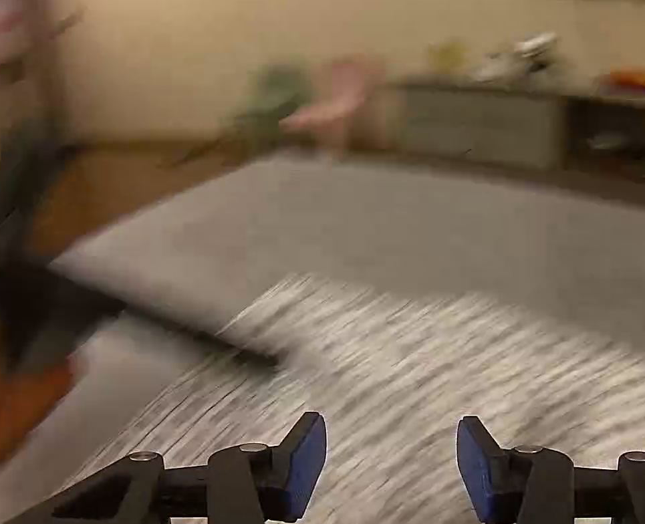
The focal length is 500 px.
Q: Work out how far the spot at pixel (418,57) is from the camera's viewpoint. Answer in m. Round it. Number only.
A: 1.98
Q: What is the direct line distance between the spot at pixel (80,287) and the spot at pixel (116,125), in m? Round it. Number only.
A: 4.19
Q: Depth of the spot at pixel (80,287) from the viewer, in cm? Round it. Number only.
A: 21
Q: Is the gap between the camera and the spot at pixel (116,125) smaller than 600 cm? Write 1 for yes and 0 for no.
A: 1
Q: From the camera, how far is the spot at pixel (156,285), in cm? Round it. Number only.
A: 45
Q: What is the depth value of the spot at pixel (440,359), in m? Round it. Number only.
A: 0.30
